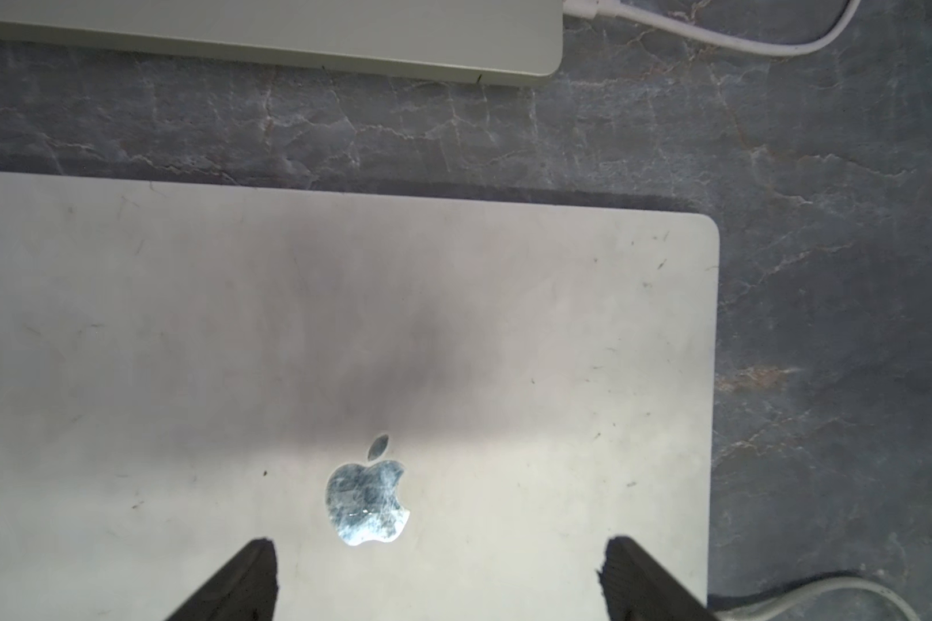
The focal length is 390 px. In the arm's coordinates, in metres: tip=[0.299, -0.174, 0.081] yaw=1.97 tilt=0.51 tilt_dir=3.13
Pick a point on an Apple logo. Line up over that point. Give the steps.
Apple logo: pixel (368, 500)
Spot straight below the gripper: (400, 480)
Error right in the image: about -0.012 m
Error up in the image: about -0.007 m
Image right, in the arm's axes = (cos(yaw), sin(yaw)) = (cos(1.97), sin(1.97)) = (-0.389, 0.921)
Image up, in the arm's axes = (-sin(yaw), cos(yaw)) = (-0.921, -0.389)
Move = error right * image right + error up * image up = -0.012 * (-0.389, 0.921) + (-0.007) * (-0.921, -0.389) = (0.011, -0.008) m
Target = tip + move = (0.299, -0.174) + (0.011, -0.008) = (0.310, -0.182) m
Distance to move = sqrt(0.011^2 + (-0.008)^2) = 0.014 m
Lined up to begin with (within 0.02 m)? 0.014 < 0.02, so yes
